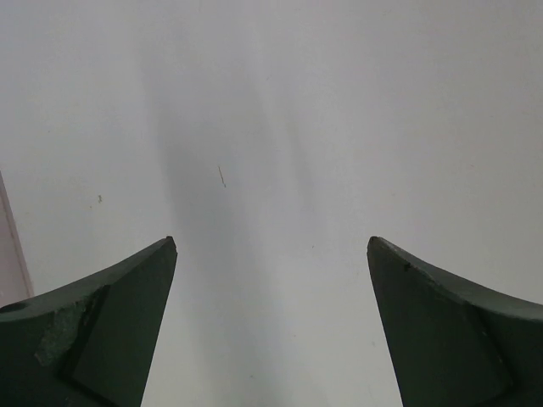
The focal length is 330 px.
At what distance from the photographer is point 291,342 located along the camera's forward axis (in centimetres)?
35.8

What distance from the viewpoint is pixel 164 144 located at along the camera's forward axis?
358 millimetres

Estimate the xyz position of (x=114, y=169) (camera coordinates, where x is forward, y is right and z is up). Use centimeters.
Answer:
(36.2, -17.6, 4.1)

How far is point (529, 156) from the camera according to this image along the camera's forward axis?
0.34 m

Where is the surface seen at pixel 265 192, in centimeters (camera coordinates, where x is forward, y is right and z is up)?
(35.4, -1.0, 1.4)

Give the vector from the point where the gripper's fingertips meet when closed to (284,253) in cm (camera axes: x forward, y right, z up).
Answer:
(20.6, 1.3, -3.3)

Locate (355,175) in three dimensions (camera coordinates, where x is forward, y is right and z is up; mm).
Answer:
(348, 86, 33)

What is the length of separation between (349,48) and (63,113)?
0.32m

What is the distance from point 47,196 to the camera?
14.45 inches

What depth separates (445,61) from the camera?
34.0 cm

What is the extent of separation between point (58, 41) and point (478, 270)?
1.691 feet

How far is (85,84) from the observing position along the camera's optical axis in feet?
1.18

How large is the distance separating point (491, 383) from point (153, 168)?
1.147 feet

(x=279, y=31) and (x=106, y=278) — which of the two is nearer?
(x=106, y=278)

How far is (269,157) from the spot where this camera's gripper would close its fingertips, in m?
0.21

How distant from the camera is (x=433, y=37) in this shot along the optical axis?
13.37 inches

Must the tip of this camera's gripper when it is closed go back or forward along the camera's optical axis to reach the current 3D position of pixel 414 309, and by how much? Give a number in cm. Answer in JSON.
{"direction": "back", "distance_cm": 4.9}

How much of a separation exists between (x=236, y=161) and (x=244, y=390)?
0.25m

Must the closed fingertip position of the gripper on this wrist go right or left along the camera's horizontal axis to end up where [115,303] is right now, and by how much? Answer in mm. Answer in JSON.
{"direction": "left", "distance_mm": 43}

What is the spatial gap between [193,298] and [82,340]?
11.63 inches

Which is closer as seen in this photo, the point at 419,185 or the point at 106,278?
the point at 106,278

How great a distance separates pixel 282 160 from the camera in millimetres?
352

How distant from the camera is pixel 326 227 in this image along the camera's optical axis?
1.154ft

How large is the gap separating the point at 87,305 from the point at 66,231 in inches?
13.48

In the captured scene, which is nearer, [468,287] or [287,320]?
[468,287]
